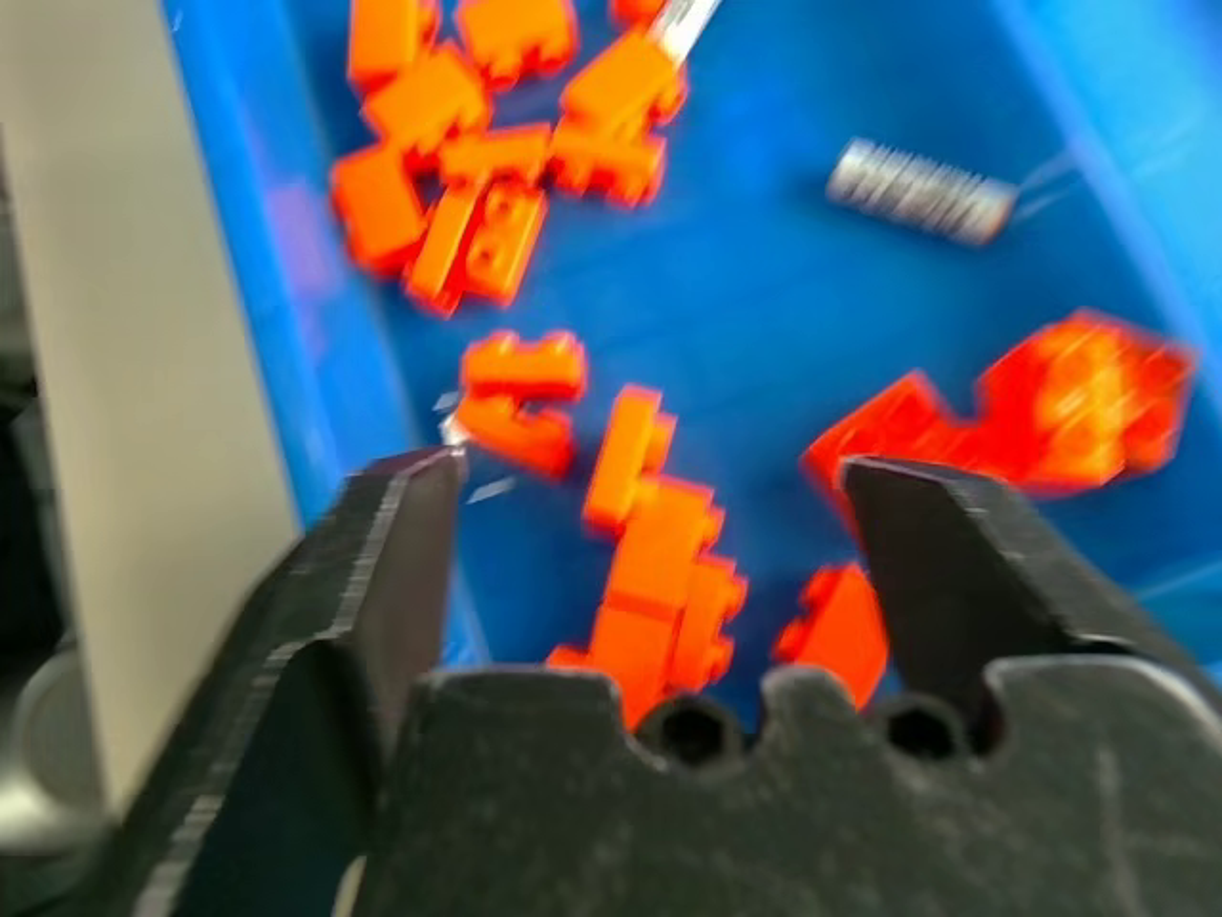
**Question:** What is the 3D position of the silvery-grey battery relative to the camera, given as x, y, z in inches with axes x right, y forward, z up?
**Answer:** (3.1, 7.8, 2.8)

